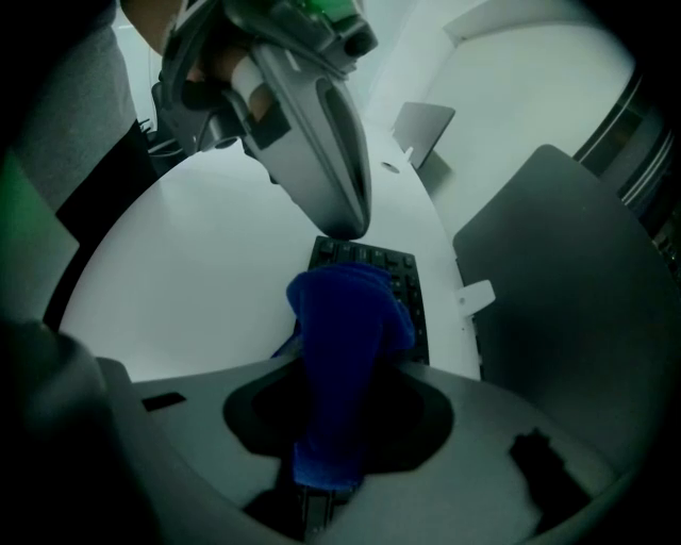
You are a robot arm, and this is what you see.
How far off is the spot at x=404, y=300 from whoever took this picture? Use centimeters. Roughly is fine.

16 centimeters

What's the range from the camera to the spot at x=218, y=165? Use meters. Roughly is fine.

0.26 meters

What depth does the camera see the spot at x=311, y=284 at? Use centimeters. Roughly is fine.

8 centimeters

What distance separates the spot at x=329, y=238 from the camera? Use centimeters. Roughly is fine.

19 centimeters

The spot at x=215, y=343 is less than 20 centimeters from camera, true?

Yes

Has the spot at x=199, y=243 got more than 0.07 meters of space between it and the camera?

Yes

